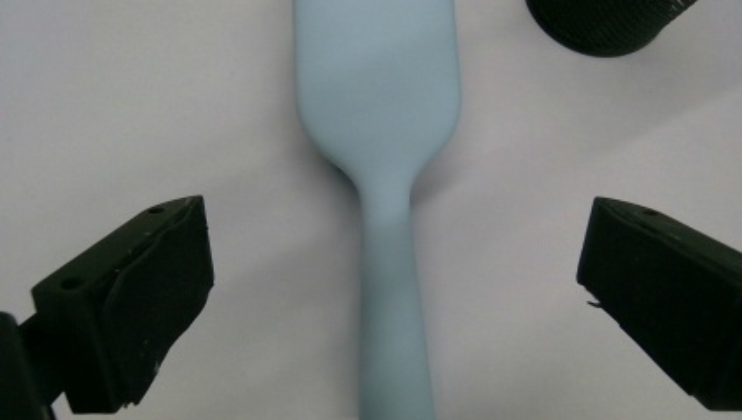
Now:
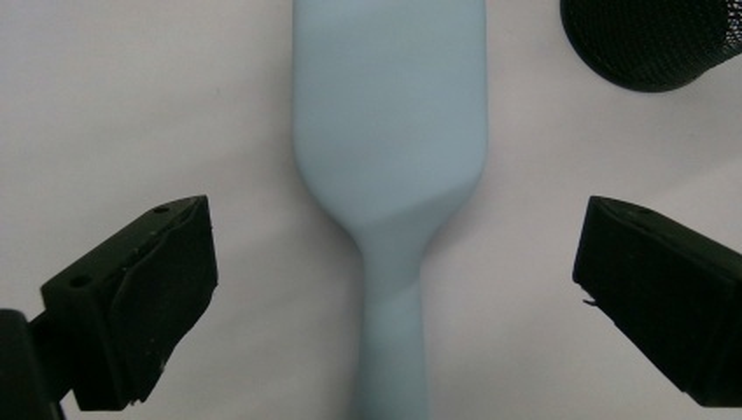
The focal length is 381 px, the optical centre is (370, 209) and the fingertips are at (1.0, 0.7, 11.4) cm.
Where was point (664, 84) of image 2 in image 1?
[619, 48]
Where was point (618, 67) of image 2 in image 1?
[576, 35]
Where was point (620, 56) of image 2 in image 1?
[576, 25]
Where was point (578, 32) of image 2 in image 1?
[540, 9]
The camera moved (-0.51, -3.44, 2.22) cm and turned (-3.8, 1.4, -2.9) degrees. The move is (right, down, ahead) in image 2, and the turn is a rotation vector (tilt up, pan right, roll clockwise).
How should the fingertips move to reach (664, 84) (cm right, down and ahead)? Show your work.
Same point in image 1: (619, 48)
Lens distortion: small
Corrected for the turn = (619, 48) rotated by (3.8, -1.4, 2.9) degrees = (622, 33)
Shift in y = 33 - 84 = -51 px
Pixels from centre = 33 - 209 = -176 px
Depth = (focal length * move down - pixels from centre * move ahead) / shift = (381 * (-3.44) - (-176) * 2.22) / (-51) = (-1310.64 - (-390.72)) / (-51) = -919.92 / (-51) = 18.0 cm
Right of the camera = (x - centre x) * depth / focal length = (664 - 370) * 18.0 / 381 = 13.9 cm
Down from the camera = (y - centre y) * depth / focal length = (84 - 209) * 18.0 / 381 = -5.9 cm
From the fingertips = (right, down, depth) - fingertips = (13.9, -5.9, 18.0) - (1.0, 0.7, 11.4) = (12.9, -6.6, 6.6) cm
Between the fingers? no
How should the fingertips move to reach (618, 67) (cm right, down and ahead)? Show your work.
Same point in image 1: (576, 35)
Lens distortion: small
Corrected for the turn = (576, 35) rotated by (3.8, -1.4, 2.9) degrees = (580, 17)
Shift in y = 17 - 67 = -50 px
Pixels from centre = 17 - 209 = -192 px
Depth = (focal length * move down - pixels from centre * move ahead) / shift = (381 * (-3.44) - (-192) * 2.22) / (-50) = (-1310.64 - (-426.24)) / (-50) = -884.4 / (-50) = 17.7 cm
Right of the camera = (x - centre x) * depth / focal length = (618 - 370) * 17.7 / 381 = 11.5 cm
Down from the camera = (y - centre y) * depth / focal length = (67 - 209) * 17.7 / 381 = -6.6 cm
From the fingertips = (right, down, depth) - fingertips = (11.5, -6.6, 17.7) - (1.0, 0.7, 11.4) = (10.5, -7.3, 6.3) cm
Between the fingers? no
